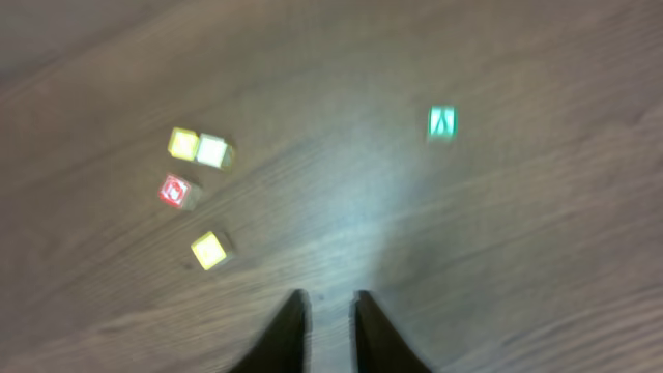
Operator: How far should the jaws open to grab the yellow cube at x=208, y=250, in centimetres?
Robot: Around 2.9 centimetres, I'd say.
